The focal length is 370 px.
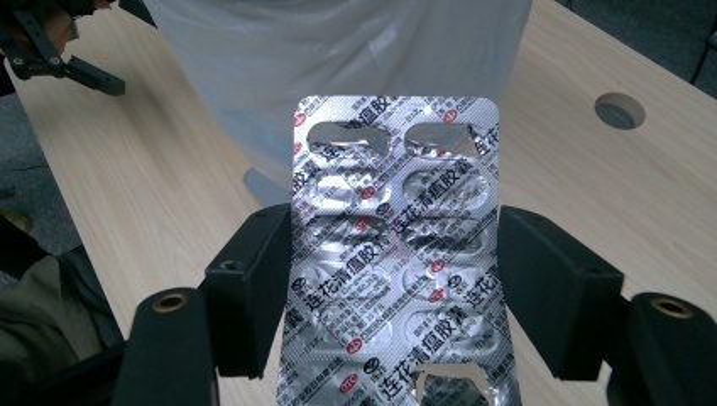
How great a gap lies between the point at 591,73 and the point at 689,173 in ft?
0.461

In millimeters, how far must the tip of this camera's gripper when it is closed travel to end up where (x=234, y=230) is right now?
272

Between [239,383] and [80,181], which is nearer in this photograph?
[239,383]

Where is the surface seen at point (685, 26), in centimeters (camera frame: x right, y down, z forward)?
(112.1, -60.4, 125.3)

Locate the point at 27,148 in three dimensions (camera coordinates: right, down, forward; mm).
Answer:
(-1152, -191, 1274)

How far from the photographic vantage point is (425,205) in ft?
0.289

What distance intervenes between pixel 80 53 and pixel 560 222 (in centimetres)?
60.1

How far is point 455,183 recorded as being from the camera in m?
0.089

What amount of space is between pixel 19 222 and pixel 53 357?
39.69 inches

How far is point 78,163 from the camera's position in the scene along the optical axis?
0.398 metres

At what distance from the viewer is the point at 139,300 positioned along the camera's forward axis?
0.328 m

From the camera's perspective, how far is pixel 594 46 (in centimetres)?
42.0

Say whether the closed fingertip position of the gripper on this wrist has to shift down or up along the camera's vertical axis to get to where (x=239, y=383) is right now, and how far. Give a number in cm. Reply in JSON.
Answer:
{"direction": "down", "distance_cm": 13.9}

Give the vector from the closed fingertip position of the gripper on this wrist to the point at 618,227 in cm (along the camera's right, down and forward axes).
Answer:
(22.4, 1.6, 21.5)

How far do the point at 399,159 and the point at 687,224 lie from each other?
0.368m

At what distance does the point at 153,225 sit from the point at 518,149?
0.370 meters

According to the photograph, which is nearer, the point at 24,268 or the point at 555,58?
the point at 555,58

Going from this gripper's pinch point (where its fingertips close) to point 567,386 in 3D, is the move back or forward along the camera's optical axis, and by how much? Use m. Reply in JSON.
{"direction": "forward", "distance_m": 0.166}

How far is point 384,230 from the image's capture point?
0.088 m

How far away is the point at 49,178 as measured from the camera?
1.214 m

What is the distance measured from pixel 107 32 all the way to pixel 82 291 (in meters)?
0.336

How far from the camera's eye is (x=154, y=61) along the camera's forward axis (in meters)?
0.456

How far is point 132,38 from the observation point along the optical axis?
1.571ft

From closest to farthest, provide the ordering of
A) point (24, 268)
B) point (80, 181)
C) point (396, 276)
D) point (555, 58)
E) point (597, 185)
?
1. point (396, 276)
2. point (597, 185)
3. point (80, 181)
4. point (555, 58)
5. point (24, 268)

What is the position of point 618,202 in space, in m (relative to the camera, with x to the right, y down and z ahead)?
(0.240, -0.001, 0.337)

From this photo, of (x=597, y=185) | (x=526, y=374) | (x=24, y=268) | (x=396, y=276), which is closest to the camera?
(x=396, y=276)

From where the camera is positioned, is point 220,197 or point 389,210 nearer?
point 389,210
